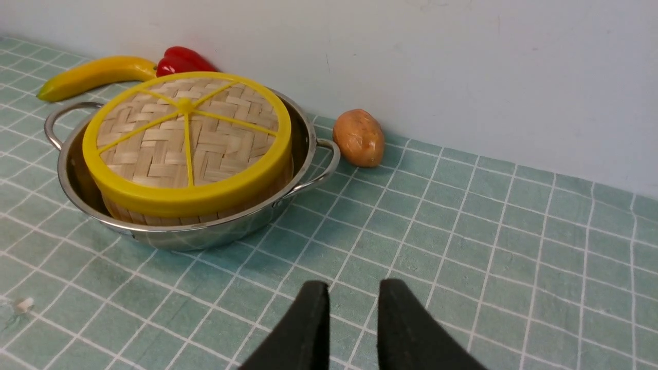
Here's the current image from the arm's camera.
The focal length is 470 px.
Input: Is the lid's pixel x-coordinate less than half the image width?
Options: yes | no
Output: yes
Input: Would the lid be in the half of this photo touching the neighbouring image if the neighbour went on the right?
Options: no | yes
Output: no
